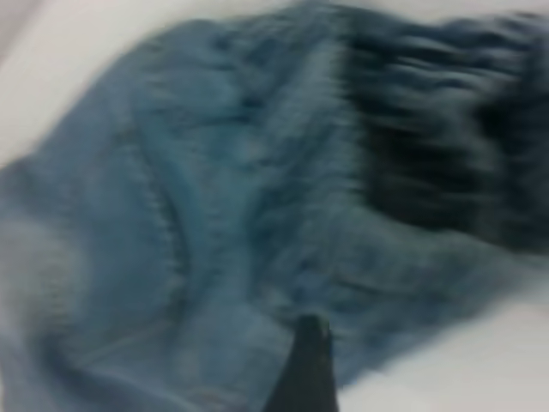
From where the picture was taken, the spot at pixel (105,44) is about 349 mm away.
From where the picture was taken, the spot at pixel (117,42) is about 337 mm away.
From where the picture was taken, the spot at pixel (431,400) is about 200 mm away.
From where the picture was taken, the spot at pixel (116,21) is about 334 mm away.
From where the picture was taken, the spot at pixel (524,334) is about 172 mm away.
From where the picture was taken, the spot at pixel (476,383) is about 186 mm away.
